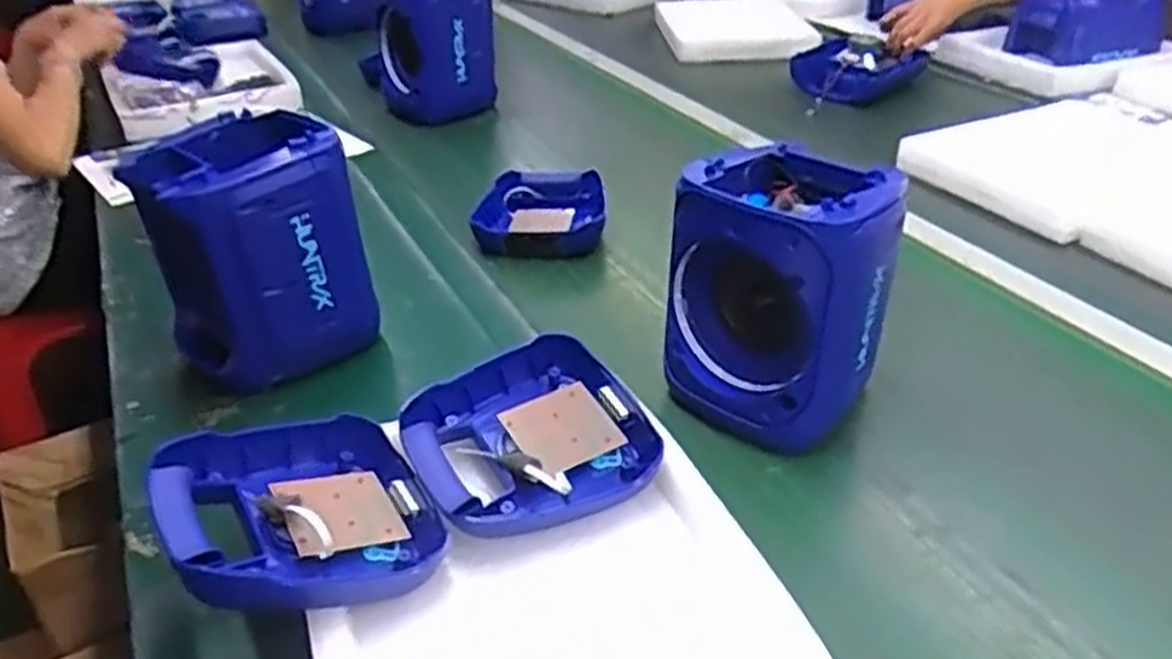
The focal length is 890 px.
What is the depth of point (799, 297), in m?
0.699
